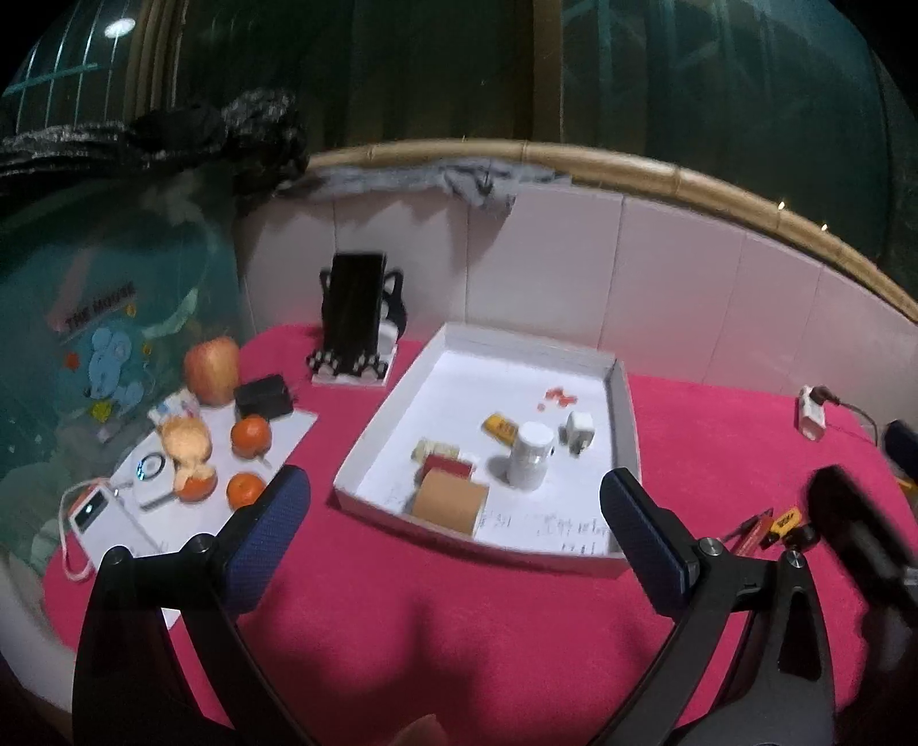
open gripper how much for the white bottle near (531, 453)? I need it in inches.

1.3 in.

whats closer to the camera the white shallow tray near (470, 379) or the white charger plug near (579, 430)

The white charger plug.

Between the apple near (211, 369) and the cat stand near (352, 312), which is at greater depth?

The cat stand.

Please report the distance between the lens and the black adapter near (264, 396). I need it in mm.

355 mm.

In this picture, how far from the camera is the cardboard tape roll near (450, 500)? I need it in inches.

9.8 in.

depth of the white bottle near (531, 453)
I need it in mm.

287 mm.

